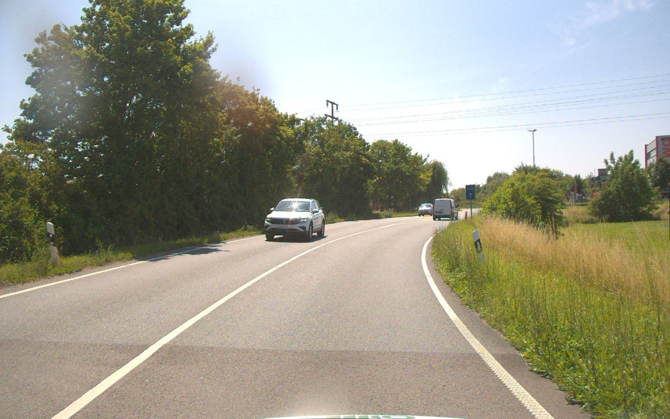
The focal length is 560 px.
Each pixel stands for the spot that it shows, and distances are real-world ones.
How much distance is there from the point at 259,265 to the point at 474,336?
8076 mm

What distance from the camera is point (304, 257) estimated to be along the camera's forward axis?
1624 cm

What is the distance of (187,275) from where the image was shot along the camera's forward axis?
12063mm

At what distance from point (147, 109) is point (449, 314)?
14.8 metres

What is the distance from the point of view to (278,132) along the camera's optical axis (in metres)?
31.4

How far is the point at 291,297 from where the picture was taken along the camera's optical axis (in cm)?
940

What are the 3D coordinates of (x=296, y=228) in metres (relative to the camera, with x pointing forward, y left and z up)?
(22.45, 1.77, -0.86)

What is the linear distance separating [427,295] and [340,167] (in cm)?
3899

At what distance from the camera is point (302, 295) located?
976 cm

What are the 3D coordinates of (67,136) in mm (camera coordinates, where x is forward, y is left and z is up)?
(18402, 8908, 2166)

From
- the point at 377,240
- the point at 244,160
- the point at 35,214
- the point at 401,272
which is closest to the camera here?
the point at 401,272

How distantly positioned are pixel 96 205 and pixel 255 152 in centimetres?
1339

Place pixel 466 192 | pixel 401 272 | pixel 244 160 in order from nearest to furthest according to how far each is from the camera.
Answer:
pixel 401 272 < pixel 244 160 < pixel 466 192

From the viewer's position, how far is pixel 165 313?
792 centimetres

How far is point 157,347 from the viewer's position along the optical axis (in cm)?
595

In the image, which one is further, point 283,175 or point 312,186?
point 312,186

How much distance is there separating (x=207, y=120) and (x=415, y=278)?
49.8ft

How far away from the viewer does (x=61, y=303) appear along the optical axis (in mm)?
8483

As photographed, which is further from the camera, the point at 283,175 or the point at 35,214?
the point at 283,175

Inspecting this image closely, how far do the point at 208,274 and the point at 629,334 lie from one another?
890cm

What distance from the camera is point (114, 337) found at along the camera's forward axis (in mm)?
6503

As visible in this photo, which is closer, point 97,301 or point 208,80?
point 97,301

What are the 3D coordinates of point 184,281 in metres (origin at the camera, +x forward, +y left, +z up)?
(10.99, 3.05, -1.40)
